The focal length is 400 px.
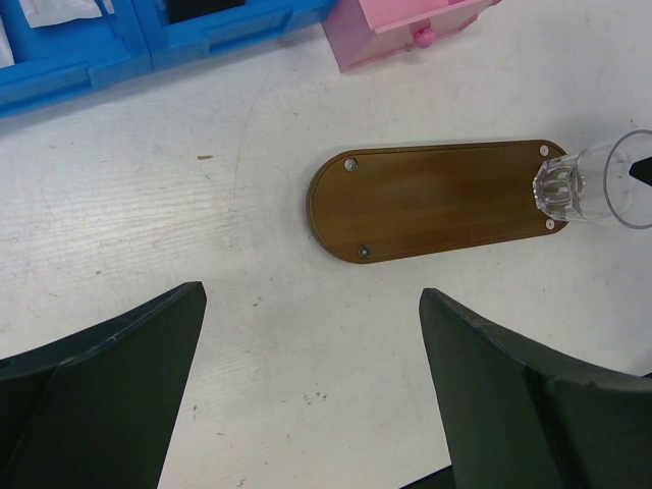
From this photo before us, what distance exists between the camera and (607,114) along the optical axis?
486mm

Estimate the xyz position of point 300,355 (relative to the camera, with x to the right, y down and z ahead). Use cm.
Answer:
(-2.2, 9.5, 36.1)

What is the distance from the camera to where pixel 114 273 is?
1.027 ft

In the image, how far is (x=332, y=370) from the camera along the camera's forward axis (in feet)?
1.217

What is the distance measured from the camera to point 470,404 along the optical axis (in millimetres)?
98

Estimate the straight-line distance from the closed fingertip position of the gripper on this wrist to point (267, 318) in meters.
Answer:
0.212

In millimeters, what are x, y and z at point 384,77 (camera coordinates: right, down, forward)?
(59, -167, 389)

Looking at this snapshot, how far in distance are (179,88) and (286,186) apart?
119 mm

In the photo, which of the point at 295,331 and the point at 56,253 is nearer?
the point at 56,253

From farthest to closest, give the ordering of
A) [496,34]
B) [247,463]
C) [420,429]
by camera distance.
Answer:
[496,34], [420,429], [247,463]

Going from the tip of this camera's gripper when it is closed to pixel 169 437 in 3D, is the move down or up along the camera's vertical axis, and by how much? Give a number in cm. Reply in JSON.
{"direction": "down", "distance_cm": 4.1}

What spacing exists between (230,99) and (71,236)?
0.553ft

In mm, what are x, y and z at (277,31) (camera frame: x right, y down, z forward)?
(-38, -178, 325)

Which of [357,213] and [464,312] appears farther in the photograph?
[357,213]

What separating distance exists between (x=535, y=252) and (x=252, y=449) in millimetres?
361

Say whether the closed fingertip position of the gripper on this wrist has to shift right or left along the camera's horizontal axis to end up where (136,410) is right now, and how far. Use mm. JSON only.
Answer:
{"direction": "left", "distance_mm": 42}

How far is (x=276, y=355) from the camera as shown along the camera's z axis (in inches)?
13.95

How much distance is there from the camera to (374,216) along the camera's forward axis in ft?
1.165

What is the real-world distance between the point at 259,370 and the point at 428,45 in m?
0.330

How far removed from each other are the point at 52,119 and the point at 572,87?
1.752 feet

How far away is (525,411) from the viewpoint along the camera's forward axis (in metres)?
0.071

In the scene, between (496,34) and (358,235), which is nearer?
(358,235)

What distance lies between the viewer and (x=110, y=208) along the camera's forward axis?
0.312 m

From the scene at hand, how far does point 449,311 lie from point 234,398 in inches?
10.90

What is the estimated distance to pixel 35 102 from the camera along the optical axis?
0.273 m

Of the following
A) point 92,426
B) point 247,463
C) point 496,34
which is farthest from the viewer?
point 496,34

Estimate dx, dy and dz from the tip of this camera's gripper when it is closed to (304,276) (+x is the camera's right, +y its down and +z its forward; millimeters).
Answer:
(-13, 8, 213)
